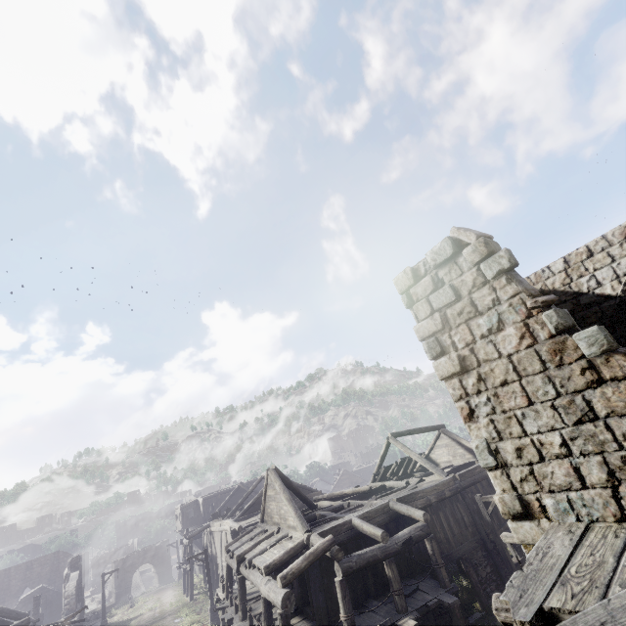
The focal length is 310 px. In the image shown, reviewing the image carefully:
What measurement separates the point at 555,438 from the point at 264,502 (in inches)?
778

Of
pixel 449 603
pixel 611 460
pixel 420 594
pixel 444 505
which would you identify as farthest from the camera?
pixel 444 505

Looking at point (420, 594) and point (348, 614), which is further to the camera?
point (420, 594)

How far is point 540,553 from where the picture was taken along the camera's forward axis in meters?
4.09

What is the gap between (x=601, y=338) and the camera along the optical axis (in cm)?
434

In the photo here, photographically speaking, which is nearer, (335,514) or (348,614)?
(348,614)

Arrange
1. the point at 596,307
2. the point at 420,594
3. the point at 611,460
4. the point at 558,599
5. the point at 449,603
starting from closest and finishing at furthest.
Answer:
1. the point at 558,599
2. the point at 611,460
3. the point at 596,307
4. the point at 449,603
5. the point at 420,594

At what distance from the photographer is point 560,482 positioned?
4719 mm

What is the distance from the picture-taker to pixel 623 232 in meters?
8.23

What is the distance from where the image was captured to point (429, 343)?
6.40 m

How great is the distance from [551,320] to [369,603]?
14870 mm

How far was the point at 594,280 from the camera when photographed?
8.68m

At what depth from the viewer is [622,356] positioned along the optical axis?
4.21m

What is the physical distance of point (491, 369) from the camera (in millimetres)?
5520

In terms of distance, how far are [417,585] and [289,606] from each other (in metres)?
6.15

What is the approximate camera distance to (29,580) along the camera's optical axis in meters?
41.8

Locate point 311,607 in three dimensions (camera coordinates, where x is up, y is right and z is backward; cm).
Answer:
(-1262, -6, -1339)

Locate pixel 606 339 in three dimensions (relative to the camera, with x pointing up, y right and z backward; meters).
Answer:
(-0.37, 4.04, -4.30)

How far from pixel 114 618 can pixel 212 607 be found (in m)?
19.8

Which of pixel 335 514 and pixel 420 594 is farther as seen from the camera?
pixel 335 514

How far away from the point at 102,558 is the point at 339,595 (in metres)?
83.6

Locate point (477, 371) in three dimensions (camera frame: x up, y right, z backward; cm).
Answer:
(-106, 300, -570)

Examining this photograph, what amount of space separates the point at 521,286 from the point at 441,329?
5.15 feet
